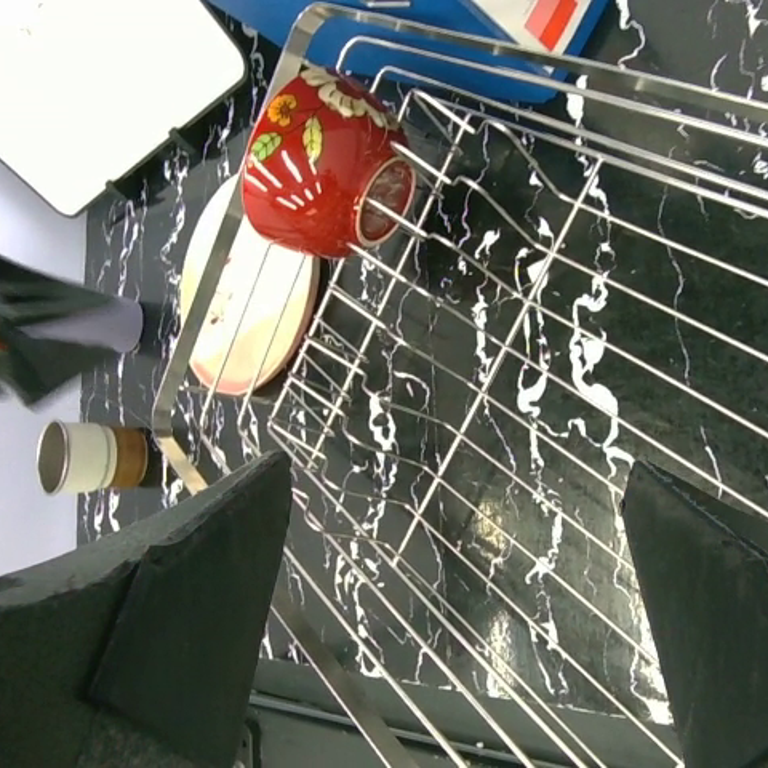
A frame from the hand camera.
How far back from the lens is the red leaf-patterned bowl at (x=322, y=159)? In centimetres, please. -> 34.2 centimetres from the camera.
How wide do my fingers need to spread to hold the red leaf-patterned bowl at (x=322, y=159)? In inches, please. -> My estimate is 3.8 inches.
